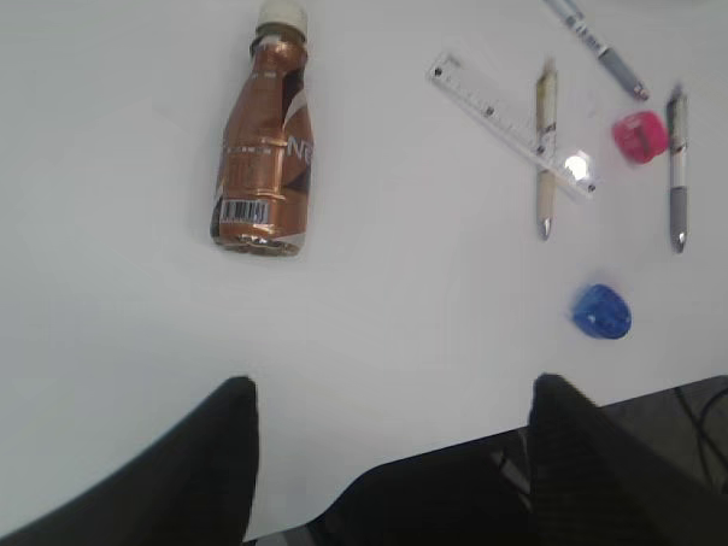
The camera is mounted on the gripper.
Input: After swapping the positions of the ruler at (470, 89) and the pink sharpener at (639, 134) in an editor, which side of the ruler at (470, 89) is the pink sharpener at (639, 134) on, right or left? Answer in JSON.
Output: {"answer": "left"}
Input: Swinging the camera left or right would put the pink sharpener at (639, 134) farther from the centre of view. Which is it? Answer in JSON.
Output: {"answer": "left"}
